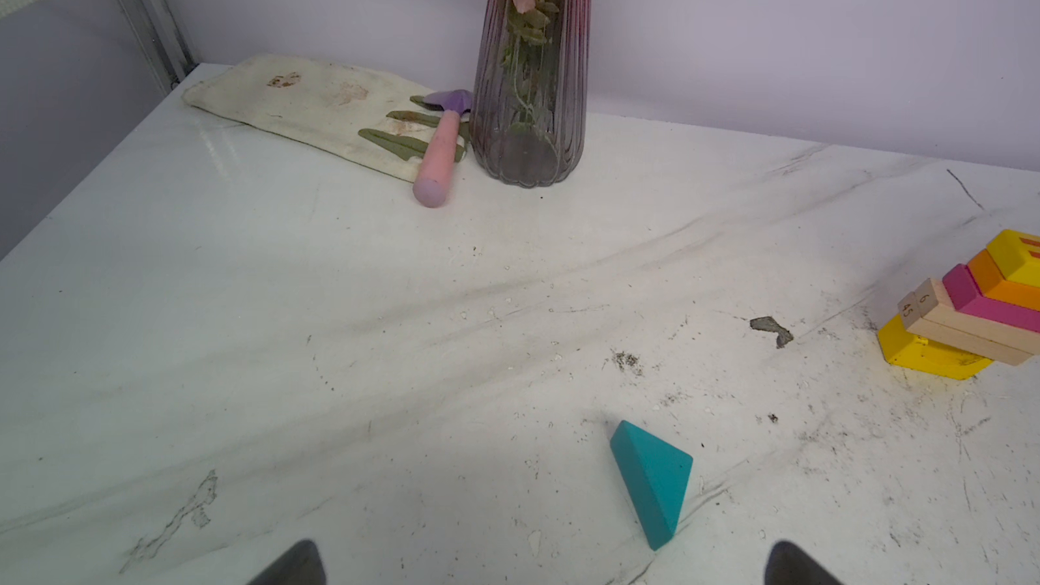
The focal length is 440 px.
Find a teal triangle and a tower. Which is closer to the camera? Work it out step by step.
Teal triangle: pixel (652, 481), depth ≈ 21.9 cm
Tower: pixel (997, 305), depth ≈ 26.9 cm
Compare the depths: 21.9 < 26.9
Closer to the camera: teal triangle
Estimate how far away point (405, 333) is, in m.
0.287
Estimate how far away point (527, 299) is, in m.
0.317
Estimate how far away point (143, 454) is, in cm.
22.5
